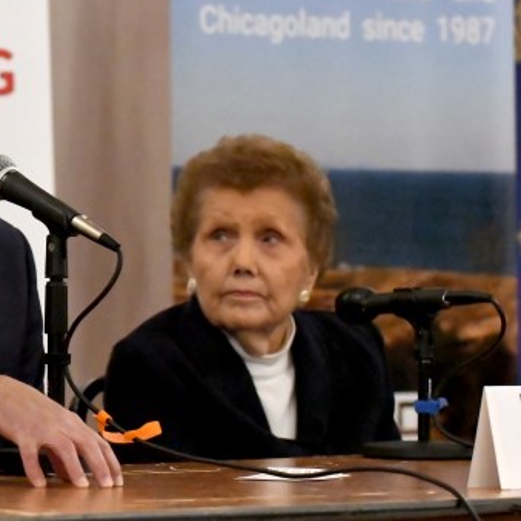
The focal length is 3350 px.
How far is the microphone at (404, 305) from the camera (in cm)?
646.9
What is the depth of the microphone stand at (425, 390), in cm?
646.1
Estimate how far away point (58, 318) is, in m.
5.363
